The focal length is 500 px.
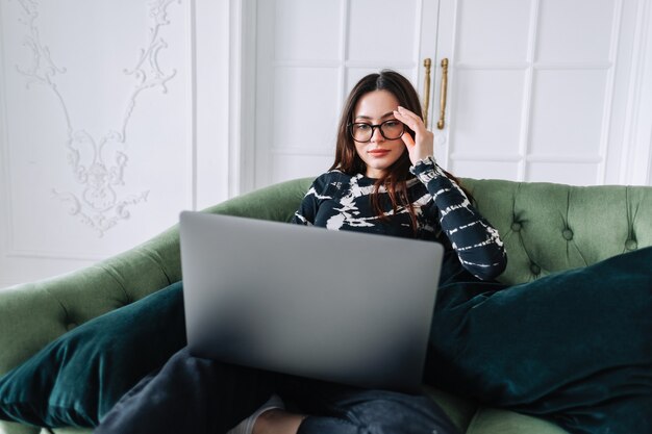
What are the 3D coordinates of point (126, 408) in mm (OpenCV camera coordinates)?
(-280, 269, 702)

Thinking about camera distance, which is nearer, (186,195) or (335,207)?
(335,207)

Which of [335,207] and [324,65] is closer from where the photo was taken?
[335,207]

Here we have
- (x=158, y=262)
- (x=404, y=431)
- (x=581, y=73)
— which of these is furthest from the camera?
(x=581, y=73)

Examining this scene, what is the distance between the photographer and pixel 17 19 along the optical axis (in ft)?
7.50

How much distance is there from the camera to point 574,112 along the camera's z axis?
2289 mm

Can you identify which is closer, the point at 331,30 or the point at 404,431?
the point at 404,431

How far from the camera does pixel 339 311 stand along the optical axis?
2.19 feet

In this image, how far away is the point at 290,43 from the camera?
2359 mm

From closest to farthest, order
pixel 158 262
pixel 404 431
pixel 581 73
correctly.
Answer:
pixel 404 431
pixel 158 262
pixel 581 73

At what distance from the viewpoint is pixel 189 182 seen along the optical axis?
2.36 m

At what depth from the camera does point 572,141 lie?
2.31 m

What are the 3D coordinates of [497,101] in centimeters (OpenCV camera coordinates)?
(79, -53, 231)

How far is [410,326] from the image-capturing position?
2.15ft

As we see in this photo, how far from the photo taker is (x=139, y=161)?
2.37m

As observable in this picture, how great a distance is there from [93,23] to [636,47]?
244cm

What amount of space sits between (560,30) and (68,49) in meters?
2.24

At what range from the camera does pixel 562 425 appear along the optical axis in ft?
2.89

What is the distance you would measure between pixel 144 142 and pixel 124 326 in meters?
1.67

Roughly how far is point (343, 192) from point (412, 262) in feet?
2.35

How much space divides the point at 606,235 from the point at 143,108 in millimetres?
1970

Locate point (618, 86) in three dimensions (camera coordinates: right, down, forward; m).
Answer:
(1.32, -0.59, 2.26)

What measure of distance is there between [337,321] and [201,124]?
1836 mm
